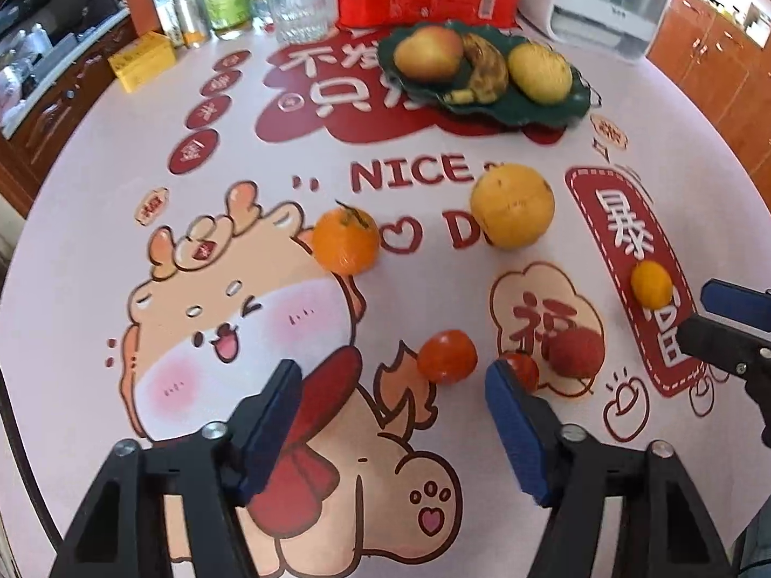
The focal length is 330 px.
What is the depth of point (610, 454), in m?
0.061
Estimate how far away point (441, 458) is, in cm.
15.5
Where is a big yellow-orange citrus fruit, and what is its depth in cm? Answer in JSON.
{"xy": [513, 204], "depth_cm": 17.2}
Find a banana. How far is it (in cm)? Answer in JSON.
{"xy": [488, 80], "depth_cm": 25.3}
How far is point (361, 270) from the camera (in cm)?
19.2
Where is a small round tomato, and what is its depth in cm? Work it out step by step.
Location: (446, 357)
Edges: (422, 374), (472, 341)
Span in the image = √((472 − 422)² + (374 − 341)²) = 60 px
Real span ≈ 3.0 cm
Distance = focal length × real span ÷ span in the image = 330 × 3.0 ÷ 60 = 16.5 cm
